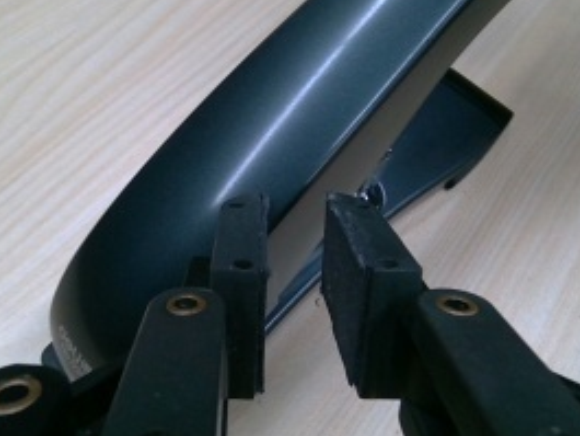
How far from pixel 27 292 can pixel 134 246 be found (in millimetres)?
106

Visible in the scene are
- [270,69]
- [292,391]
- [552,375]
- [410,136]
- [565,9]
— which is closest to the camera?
[552,375]

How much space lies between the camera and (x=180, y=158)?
103mm

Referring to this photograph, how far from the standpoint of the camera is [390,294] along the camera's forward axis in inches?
3.13

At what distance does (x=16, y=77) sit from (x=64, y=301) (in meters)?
0.17

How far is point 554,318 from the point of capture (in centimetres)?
20.1

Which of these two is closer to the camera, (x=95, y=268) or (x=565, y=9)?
(x=95, y=268)

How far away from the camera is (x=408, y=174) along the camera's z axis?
21.2 centimetres

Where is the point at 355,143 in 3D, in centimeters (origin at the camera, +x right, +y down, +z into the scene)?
(1.4, -1.7, 10.8)

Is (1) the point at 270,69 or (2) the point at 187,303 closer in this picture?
(2) the point at 187,303

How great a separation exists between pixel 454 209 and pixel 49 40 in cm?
22.3

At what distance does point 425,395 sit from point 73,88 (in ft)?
0.73

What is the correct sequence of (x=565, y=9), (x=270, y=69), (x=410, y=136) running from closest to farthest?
(x=270, y=69), (x=410, y=136), (x=565, y=9)

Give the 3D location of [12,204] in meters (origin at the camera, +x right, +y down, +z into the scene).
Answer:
(-0.119, -0.006, 0.196)

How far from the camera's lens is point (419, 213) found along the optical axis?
0.22 meters

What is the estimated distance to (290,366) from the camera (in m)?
0.18

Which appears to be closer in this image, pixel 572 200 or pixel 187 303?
pixel 187 303

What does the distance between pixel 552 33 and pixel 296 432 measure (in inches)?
10.81

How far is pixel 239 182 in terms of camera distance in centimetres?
10.1

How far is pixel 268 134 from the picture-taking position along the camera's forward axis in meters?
0.10

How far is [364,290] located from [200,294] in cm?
2.7

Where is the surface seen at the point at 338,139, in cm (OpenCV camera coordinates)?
(1.0, -1.7, 10.3)

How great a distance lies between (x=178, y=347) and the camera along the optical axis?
6.5 cm
